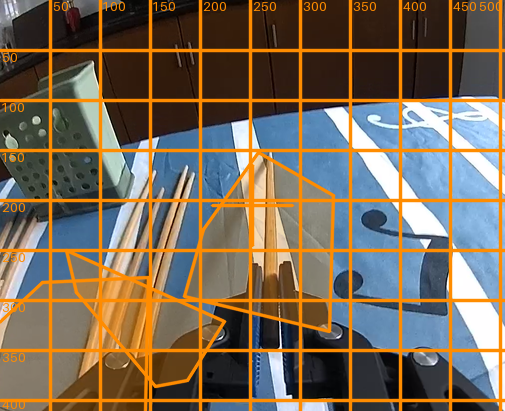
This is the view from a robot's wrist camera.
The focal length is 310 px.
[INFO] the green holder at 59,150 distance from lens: 10 inches
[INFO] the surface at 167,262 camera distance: 9 inches
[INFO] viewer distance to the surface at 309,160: 13 inches
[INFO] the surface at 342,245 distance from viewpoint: 9 inches
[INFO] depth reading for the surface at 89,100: 10 inches
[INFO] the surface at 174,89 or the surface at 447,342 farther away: the surface at 174,89
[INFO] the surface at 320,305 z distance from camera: 4 inches
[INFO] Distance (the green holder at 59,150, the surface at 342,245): 11 inches
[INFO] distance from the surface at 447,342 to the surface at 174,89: 57 inches
